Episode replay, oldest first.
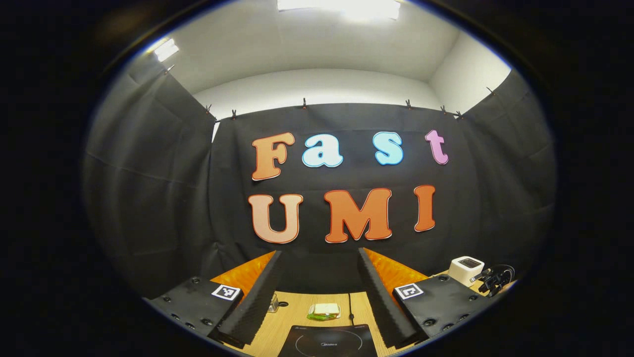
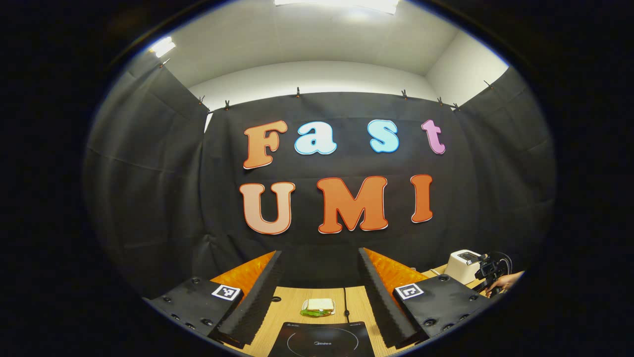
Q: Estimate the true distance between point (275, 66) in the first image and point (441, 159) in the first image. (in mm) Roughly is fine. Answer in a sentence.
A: The straight-line distance between point (275, 66) in the first image and point (441, 159) in the first image is 2473 mm.
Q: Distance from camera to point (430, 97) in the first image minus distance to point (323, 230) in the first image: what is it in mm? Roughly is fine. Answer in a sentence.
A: The distance from the camera to point (430, 97) in the first image exceeds that to point (323, 230) in the first image by 857 mm.
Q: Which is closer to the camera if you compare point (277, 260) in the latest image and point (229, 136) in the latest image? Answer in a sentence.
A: Comparing point (277, 260) in the latest image with point (229, 136) in the latest image, the nearer to the camera is point (277, 260) in the latest image.
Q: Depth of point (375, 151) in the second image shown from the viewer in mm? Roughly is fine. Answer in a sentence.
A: The camera sees point (375, 151) in the second image shown at a depth of 741 mm.
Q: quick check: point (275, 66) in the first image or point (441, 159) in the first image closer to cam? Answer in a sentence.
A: Of point (275, 66) in the first image and point (441, 159) in the first image, the shallower in depth is point (441, 159) in the first image.
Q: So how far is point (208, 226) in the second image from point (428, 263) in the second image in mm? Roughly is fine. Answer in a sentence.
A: Measured in 3D, the distance from point (208, 226) in the second image to point (428, 263) in the second image is 1271 mm.
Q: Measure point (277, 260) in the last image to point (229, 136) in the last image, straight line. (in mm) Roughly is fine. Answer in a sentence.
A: Point (277, 260) in the last image and point (229, 136) in the last image sit about 925 mm from each other.
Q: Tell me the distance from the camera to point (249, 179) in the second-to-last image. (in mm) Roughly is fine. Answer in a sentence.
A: From where the picture was taken, point (249, 179) in the second-to-last image is about 806 mm away.
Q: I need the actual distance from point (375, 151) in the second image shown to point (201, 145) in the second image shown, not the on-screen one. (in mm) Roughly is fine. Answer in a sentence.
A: The vector from point (375, 151) in the second image shown to point (201, 145) in the second image shown has a length of 1001 mm.
